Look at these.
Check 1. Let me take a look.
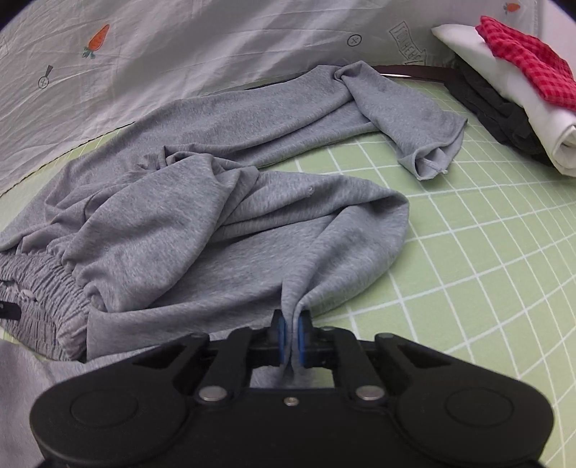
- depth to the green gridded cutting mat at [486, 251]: 19 centimeters
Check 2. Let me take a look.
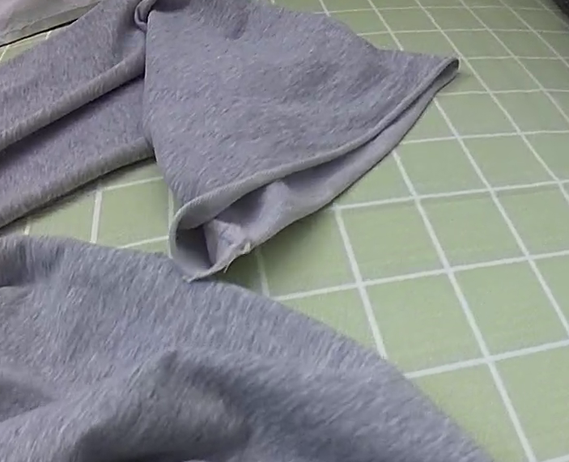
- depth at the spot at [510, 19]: 44 centimeters
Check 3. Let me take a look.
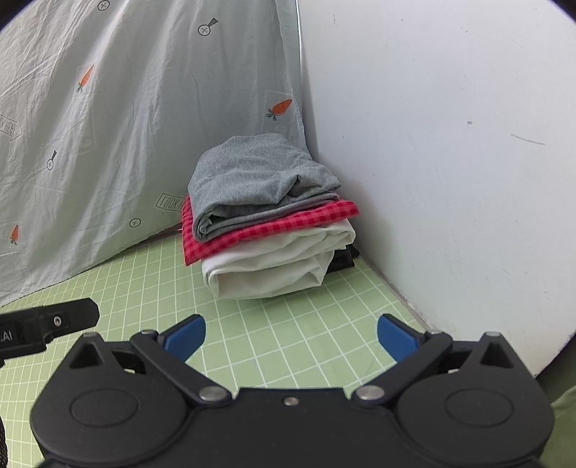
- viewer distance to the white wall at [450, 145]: 24 centimeters
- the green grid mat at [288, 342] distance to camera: 39 centimeters
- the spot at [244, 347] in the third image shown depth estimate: 38 centimeters
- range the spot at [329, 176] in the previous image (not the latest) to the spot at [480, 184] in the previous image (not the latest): 7 centimeters
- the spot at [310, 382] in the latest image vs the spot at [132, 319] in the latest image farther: the spot at [132, 319] in the latest image
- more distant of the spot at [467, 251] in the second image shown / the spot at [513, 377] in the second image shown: the spot at [467, 251] in the second image shown
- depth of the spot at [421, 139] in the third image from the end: 25 centimeters
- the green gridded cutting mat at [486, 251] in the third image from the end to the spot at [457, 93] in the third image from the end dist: 38 centimeters
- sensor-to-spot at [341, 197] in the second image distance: 28 centimeters
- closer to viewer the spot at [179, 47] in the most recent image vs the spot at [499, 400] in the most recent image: the spot at [499, 400] in the most recent image
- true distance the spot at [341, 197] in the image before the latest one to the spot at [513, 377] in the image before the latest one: 12 centimeters
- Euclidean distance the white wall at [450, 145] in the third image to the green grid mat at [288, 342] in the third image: 34 centimeters
